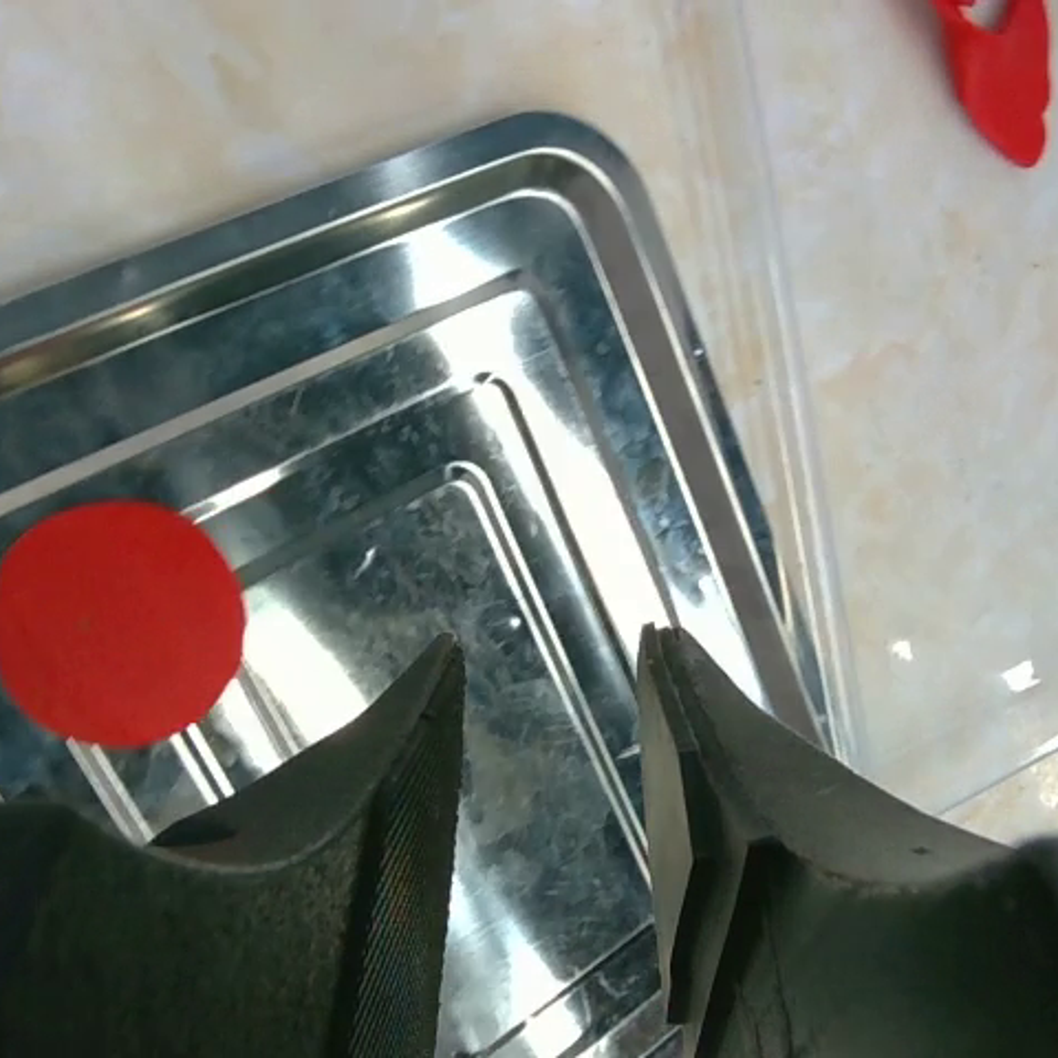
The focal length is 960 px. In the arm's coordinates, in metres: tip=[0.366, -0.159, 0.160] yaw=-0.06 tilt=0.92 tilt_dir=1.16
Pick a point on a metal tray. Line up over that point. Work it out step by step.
Metal tray: pixel (382, 373)
Spot straight below the gripper: (362, 585)
Gap right in the image ~ 0.005 m
Gap up in the image ~ 0.061 m
Image right, in the arm's axes = (cos(yaw), sin(yaw)) = (cos(-0.06), sin(-0.06)) = (0.998, -0.060)
Image up, in the arm's axes = (-sin(yaw), cos(yaw)) = (0.060, 0.998)
Move = gap right * image right + gap up * image up = 0.005 * (0.998, -0.060) + 0.061 * (0.060, 0.998) = (0.009, 0.061) m
Goal = tip + move = (0.366, -0.159) + (0.009, 0.061) = (0.375, -0.098) m
Distance to move = sqrt(0.009**2 + 0.061**2) = 0.062 m
Lined up before the move (within 0.02 m)? 0.062 >= 0.02, so no
